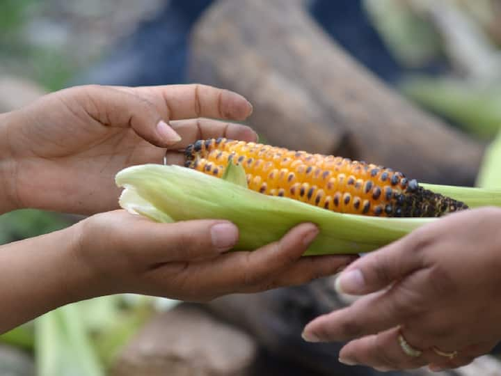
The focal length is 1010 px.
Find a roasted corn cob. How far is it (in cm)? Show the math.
Location: (321, 179)
Edges: (185, 150), (467, 207)
Size in the image = sqrt((467 - 185)^2 + (207 - 150)^2) = 288 px
Physical size: about 17.0 cm
Distance = focal length * physical size / size in the image = 1010 * 17.0 / 288 = 59.6 cm
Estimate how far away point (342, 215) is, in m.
0.582
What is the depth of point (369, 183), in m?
0.593
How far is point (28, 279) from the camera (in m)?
0.629
